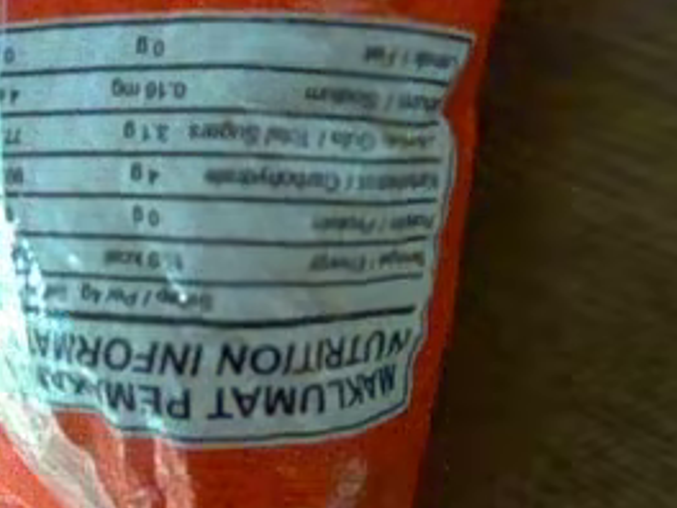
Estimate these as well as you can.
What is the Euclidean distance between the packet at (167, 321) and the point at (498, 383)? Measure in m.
Somewhere around 0.040 meters.
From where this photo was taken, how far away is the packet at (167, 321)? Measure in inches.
About 2.5 inches from the camera.
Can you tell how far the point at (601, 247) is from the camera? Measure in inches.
It's roughly 3.2 inches from the lens.
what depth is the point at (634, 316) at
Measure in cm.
Its depth is about 8.2 centimeters.
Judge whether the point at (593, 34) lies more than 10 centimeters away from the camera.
No.
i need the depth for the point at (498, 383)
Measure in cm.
About 8.9 centimeters.
